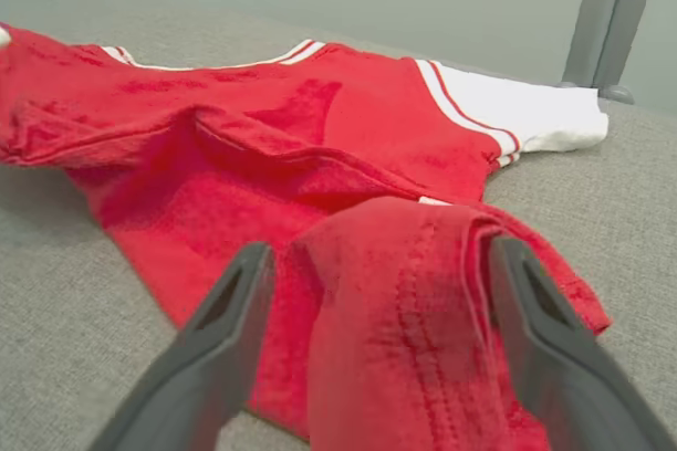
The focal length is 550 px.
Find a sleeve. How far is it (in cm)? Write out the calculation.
Pixel: (532, 116)
Opposite edges: (440, 107), (605, 135)
Span in pixels = √((605 − 440)² + (135 − 107)²) = 167 px
True span ≈ 9.3 cm
Distance = focal length × true span ÷ span in pixels = 550 × 9.3 ÷ 167 = 30.6 cm
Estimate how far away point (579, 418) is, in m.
0.07
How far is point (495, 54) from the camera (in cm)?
70.1
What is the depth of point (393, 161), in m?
0.25
